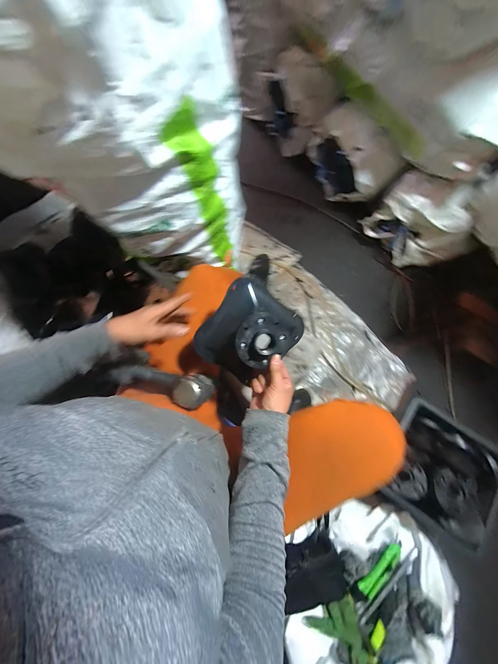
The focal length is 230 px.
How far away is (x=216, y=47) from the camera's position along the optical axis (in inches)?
13.35

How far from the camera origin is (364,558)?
0.542 m

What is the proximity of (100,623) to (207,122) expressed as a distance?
0.621 metres

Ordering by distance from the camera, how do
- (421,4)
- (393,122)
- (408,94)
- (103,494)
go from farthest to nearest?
(393,122) → (408,94) → (421,4) → (103,494)

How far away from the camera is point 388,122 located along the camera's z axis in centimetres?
80.4

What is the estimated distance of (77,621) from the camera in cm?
11.7

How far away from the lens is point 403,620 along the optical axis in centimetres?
49.6

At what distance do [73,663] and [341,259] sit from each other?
45.98 inches

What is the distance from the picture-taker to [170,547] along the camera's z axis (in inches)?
6.98

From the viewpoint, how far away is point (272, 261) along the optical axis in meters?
1.028

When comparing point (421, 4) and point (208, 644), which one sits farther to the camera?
point (421, 4)

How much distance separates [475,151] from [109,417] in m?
1.063

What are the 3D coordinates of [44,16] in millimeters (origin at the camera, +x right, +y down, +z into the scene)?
(-187, -288, 210)

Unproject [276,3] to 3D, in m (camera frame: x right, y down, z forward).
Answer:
(0.107, -1.302, 0.914)

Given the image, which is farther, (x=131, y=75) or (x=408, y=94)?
(x=408, y=94)

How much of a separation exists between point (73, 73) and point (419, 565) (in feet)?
3.491

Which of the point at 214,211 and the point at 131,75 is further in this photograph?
the point at 214,211

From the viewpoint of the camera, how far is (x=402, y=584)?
524 mm

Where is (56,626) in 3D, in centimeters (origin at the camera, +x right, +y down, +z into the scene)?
(-9.4, 14.4, 11.2)

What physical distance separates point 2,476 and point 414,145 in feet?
3.939

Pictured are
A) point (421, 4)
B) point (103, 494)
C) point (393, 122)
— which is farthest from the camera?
point (393, 122)

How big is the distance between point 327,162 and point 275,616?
1.349 metres

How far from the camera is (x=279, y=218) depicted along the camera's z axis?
108.4cm
